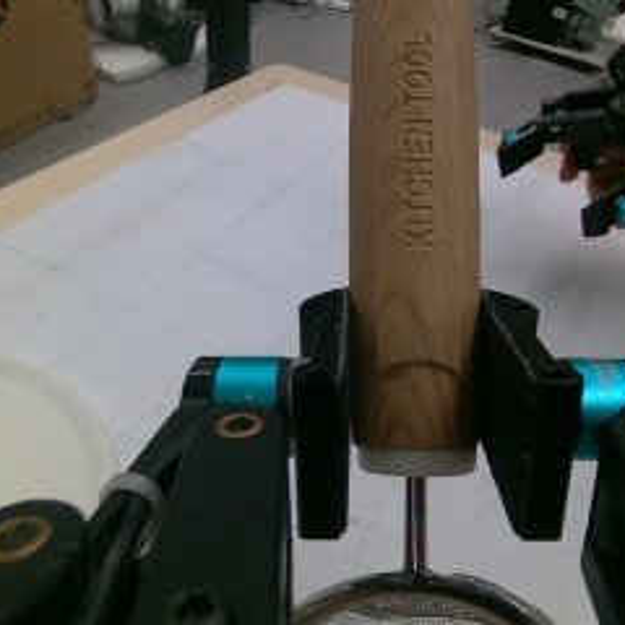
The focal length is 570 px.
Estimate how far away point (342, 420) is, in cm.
8.1
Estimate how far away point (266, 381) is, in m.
0.084
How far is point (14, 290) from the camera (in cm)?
36.8
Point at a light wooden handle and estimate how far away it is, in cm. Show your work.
Location: (415, 282)
Endpoints: (350, 238), (477, 238)
Size in pixels = 477 - 350 = 127 px
Real size ≈ 2.4 cm
Depth = focal length · real size / size in pixels = 570 · 2.4 / 127 = 10.8 cm
